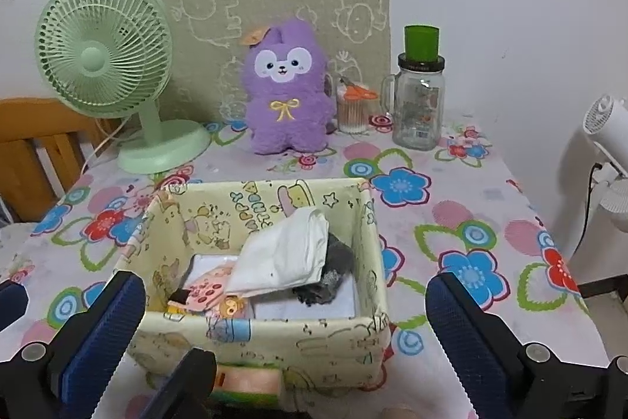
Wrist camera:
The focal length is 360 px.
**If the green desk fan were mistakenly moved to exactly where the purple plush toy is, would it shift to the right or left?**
right

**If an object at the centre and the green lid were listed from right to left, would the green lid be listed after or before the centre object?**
before

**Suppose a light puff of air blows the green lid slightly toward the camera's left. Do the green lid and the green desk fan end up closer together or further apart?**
closer together

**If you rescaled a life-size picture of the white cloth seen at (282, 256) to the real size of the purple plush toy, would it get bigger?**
yes

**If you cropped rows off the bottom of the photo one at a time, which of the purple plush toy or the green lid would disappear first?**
the purple plush toy

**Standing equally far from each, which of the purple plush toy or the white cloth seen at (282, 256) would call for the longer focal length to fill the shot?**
the white cloth

